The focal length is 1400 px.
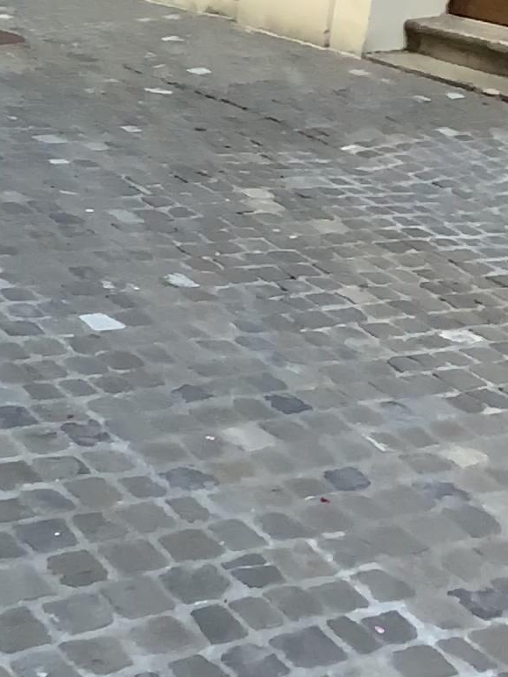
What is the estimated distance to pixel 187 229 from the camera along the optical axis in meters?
4.06

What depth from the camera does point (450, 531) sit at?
266 centimetres

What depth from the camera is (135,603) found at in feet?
7.29

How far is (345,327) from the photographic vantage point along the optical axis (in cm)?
353

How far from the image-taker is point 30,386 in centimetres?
289

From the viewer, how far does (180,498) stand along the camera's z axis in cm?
257

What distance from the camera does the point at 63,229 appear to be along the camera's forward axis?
152 inches

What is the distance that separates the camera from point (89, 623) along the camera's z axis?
2151mm

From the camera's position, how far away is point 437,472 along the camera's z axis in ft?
9.46
